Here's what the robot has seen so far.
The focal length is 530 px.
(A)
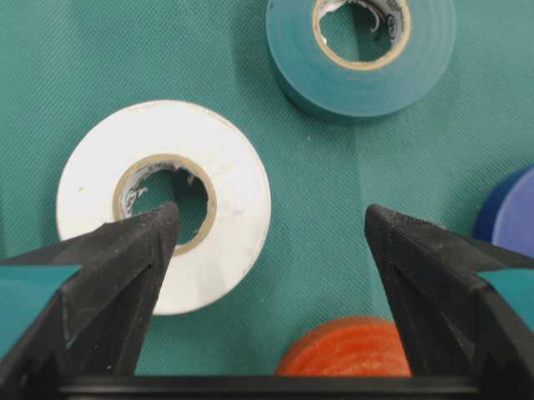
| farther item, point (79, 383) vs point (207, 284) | Point (207, 284). |
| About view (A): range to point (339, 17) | 8.4 inches. |
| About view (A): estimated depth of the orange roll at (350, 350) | 7.3 inches. |
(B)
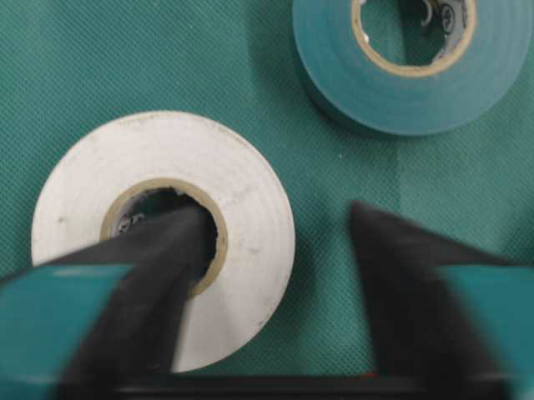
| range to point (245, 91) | 6.8 inches. |
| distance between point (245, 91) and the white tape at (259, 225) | 1.8 inches. |
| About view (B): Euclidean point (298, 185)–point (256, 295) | 1.6 inches. |
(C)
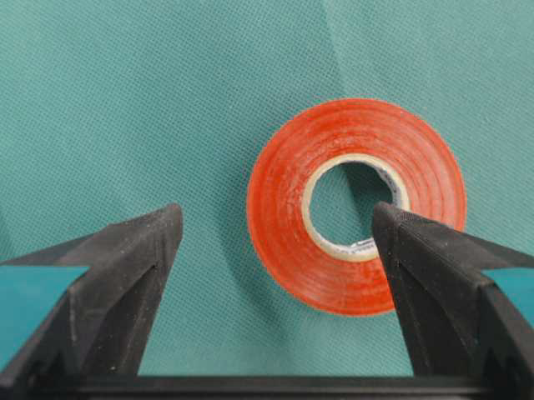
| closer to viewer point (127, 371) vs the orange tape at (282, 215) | Point (127, 371). |
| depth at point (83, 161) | 8.0 inches. |
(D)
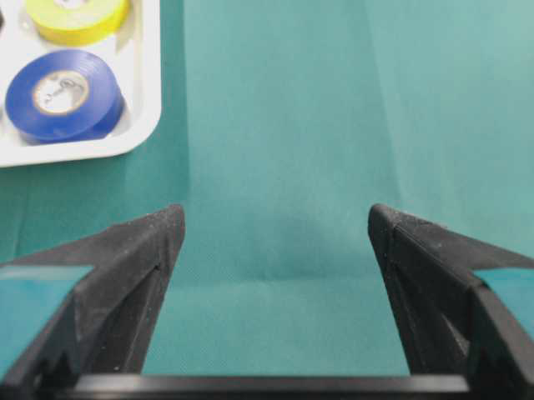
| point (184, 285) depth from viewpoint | 12.4 inches. |
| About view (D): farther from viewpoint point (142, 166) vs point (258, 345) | Point (142, 166). |
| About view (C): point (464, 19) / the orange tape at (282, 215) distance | 3.9 inches. |
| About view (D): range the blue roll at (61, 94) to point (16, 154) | 3.2 inches. |
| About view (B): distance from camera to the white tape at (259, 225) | 6.0 inches. |
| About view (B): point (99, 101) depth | 6.7 inches. |
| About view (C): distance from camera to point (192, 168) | 7.9 inches. |
